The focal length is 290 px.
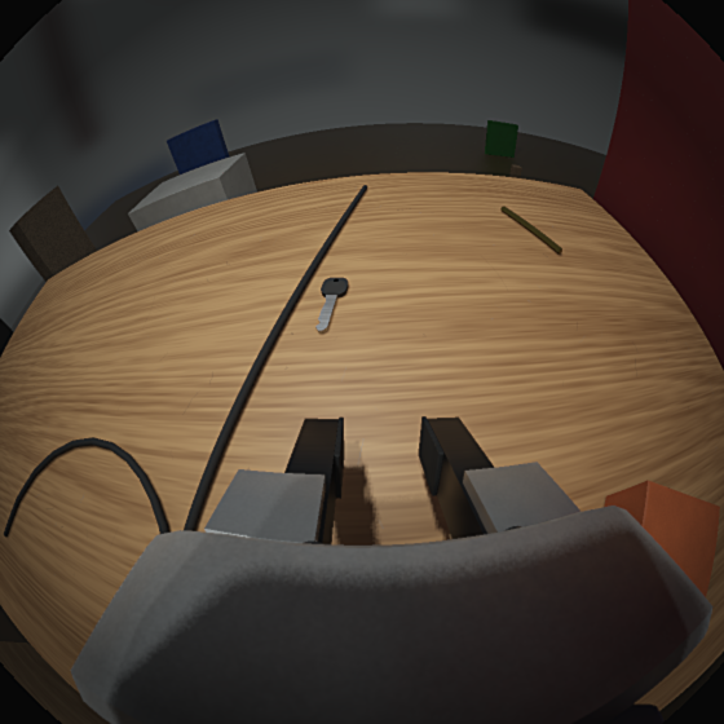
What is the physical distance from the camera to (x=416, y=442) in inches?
5.40

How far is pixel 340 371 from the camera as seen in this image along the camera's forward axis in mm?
164

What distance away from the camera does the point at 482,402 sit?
5.70 inches

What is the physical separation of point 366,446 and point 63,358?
0.35 metres

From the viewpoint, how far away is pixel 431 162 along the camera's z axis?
6.566 feet

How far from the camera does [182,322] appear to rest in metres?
0.20

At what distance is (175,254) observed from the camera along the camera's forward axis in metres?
0.28

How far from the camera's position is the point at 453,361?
16.1cm

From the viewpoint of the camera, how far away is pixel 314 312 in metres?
0.19

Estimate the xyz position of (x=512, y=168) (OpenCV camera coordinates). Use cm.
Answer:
(72.6, -93.1, 106.3)

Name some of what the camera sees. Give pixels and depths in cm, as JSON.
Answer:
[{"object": "key", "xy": [331, 295], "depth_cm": 19.5}]

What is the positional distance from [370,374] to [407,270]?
93 mm

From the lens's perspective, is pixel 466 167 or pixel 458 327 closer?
pixel 458 327

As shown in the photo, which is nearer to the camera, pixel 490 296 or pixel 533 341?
pixel 533 341

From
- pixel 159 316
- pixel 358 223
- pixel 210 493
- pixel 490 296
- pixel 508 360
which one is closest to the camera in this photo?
pixel 210 493

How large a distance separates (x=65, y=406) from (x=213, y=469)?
203 mm

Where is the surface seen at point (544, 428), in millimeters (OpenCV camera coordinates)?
(97, 35, 132)

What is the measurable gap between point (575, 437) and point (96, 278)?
562mm
